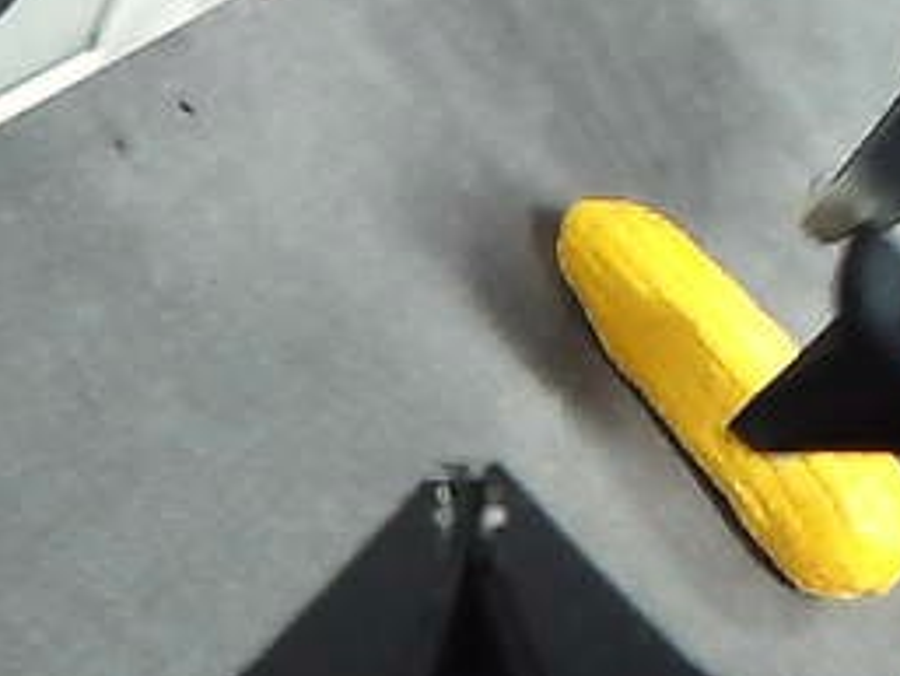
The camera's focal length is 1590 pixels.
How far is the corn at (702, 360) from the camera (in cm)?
43.8
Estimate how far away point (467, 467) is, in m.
0.420
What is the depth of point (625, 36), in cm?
54.1
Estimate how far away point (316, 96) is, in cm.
46.7
